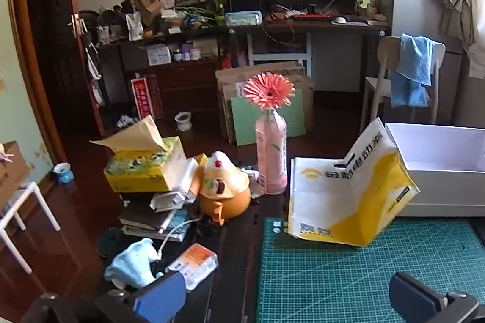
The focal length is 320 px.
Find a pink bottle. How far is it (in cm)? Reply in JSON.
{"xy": [270, 126], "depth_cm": 61.4}
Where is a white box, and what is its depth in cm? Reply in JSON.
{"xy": [463, 172], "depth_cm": 54.5}
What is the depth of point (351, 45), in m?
2.14
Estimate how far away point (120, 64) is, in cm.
216.1
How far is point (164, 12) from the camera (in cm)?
175.8
